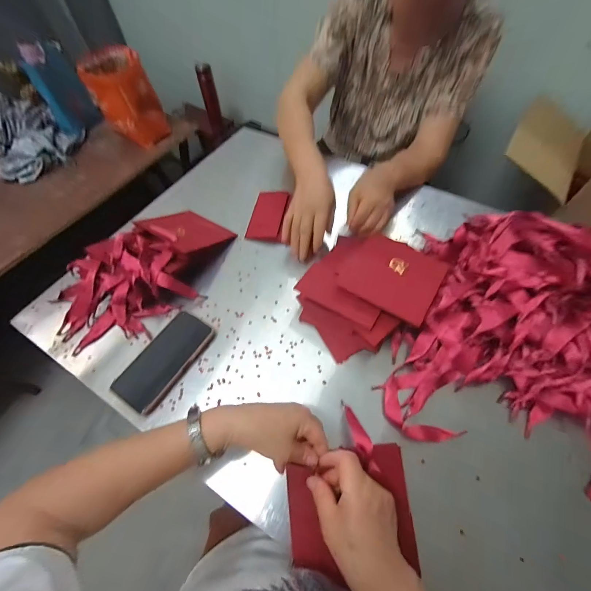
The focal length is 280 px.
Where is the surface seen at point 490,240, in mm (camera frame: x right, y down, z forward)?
(335, -95, 487)

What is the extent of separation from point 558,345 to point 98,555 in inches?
36.72

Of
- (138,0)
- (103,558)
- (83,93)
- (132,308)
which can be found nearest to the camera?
(132,308)

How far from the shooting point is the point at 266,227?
1.955 feet

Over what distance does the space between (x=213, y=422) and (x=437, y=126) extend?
29.92 inches

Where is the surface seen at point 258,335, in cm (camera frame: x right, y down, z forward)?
(-6.2, 6.7, 47.8)

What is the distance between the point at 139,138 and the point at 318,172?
1.05 metres

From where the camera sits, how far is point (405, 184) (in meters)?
0.66

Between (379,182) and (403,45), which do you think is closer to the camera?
(379,182)

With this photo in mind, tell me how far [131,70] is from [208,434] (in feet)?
4.61

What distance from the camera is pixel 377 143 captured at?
2.650 feet

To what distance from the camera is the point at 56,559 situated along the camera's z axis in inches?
8.37

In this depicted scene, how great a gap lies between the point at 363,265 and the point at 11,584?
49.4cm

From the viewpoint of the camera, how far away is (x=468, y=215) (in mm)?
590

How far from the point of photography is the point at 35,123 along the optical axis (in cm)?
122.1

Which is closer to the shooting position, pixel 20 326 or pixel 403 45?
pixel 20 326

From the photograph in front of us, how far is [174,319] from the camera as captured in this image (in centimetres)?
48.9

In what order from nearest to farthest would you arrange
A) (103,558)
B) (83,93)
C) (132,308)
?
1. (132,308)
2. (103,558)
3. (83,93)

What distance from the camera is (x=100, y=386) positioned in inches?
17.31

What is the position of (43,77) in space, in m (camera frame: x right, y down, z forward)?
(-1.024, -0.884, 1.152)

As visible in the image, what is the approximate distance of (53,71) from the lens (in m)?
1.19

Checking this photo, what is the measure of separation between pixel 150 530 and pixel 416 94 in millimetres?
1214

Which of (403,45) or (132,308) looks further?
(403,45)
